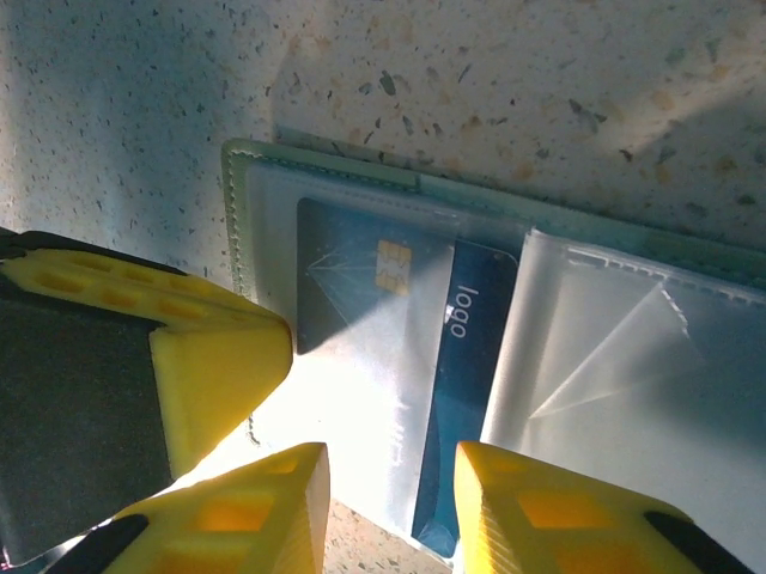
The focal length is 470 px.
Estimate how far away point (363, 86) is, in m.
0.100
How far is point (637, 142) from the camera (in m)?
0.073
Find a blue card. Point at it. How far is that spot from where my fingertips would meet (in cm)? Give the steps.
Where the fingertips would meet: at (391, 465), depth ≈ 9.3 cm
Blue card: at (460, 395), depth ≈ 10.4 cm
Ahead = object depth - fingertip depth = 10.4 - 9.3 = 1.1 cm
Right of the fingertips ≈ 1.5 cm
Down from the fingertips ≈ -1.2 cm
Distance = sqrt(ahead^2 + right^2 + down^2) = sqrt(1.1^2 + 1.5^2 + (-1.2)^2) = 2.2 cm
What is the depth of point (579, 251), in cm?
8.1
